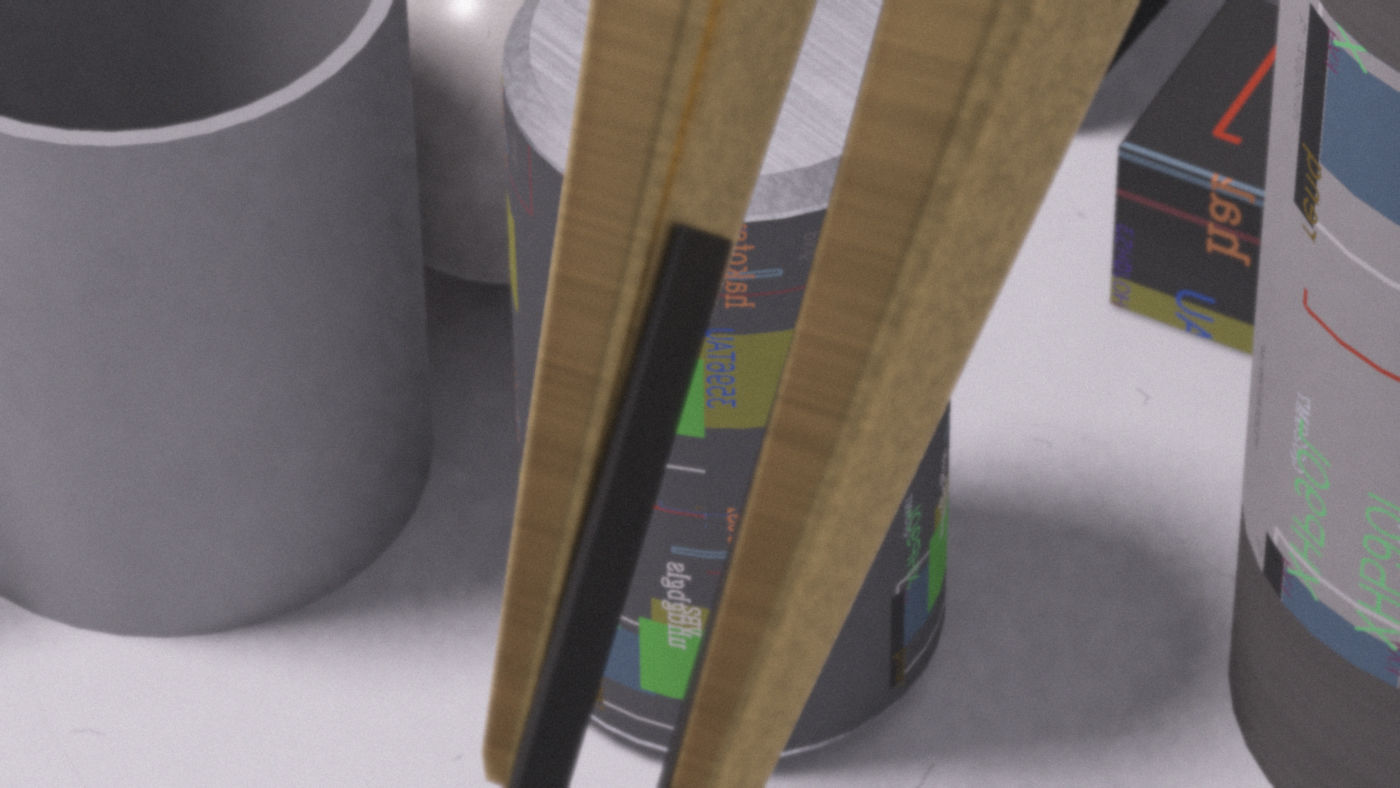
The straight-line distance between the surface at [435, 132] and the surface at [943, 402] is 21.5 inches.
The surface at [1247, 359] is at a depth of 38.1 inches.
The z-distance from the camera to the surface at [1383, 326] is 32.2 inches.
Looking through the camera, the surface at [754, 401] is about 33.4 inches away.
